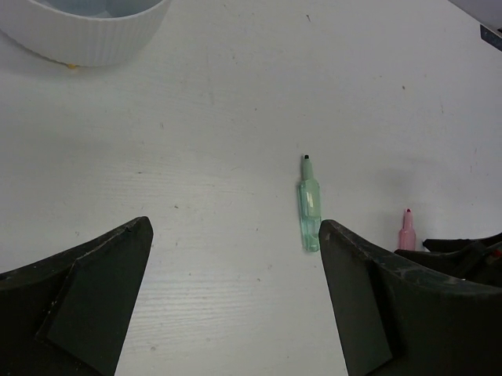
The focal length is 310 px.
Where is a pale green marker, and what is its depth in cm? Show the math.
Pixel: (309, 192)
Opposite edges: (307, 155), (312, 251)
Apparent span = √((312 − 307)² + (251 − 155)²) = 96 px
Real span ≈ 11.7 cm
Distance from the camera = focal length × real span ÷ apparent span = 310 × 11.7 ÷ 96 = 37.8 cm
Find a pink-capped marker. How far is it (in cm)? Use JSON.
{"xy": [406, 234], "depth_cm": 45.7}
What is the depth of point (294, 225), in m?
0.370
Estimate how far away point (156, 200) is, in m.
0.294
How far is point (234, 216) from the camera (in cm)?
33.2
